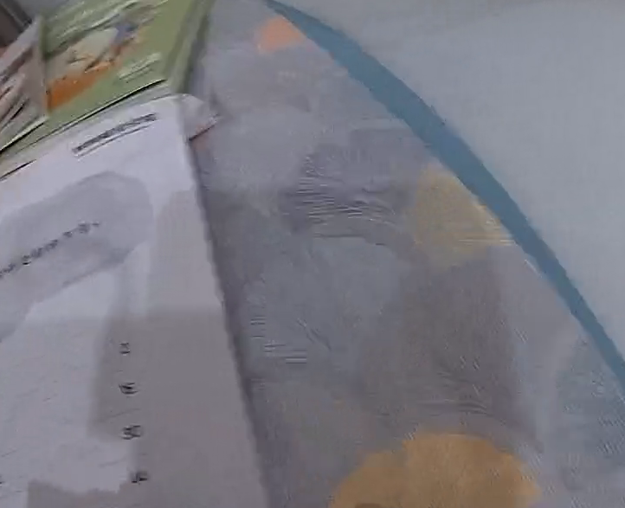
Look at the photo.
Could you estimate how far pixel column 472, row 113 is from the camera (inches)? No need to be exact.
In this image, the depth of pixel column 472, row 113 is roughly 7 in.
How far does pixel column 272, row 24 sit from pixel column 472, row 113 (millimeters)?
The real-world distance between pixel column 472, row 113 and pixel column 272, row 24 is approximately 119 mm.
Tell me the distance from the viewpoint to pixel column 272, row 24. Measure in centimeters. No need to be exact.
The depth of pixel column 272, row 24 is 25 cm.
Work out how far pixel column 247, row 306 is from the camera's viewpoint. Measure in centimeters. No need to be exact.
The range from the camera to pixel column 247, row 306 is 16 cm.
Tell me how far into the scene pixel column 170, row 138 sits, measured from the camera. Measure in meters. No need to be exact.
Measured from the camera, pixel column 170, row 138 is 0.20 m away.
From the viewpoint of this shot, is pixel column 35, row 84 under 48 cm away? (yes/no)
yes
